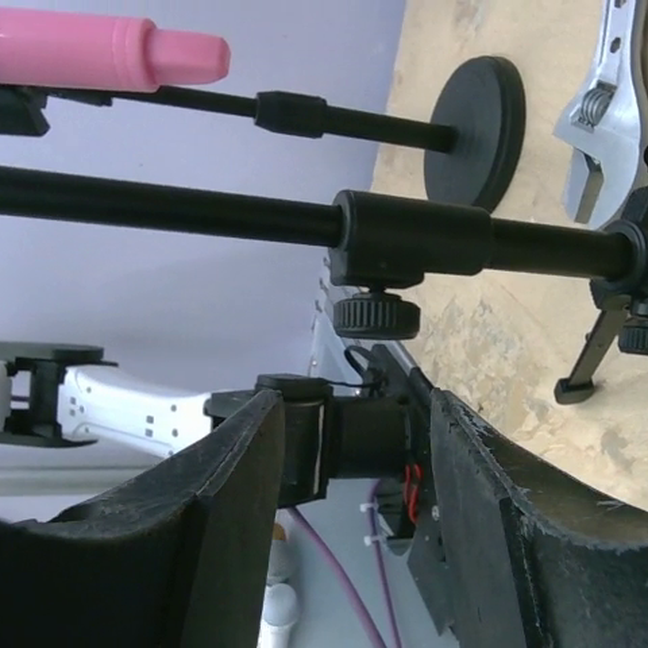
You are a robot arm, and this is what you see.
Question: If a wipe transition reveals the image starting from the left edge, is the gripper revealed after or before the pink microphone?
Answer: after

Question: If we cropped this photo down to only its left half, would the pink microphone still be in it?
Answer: yes

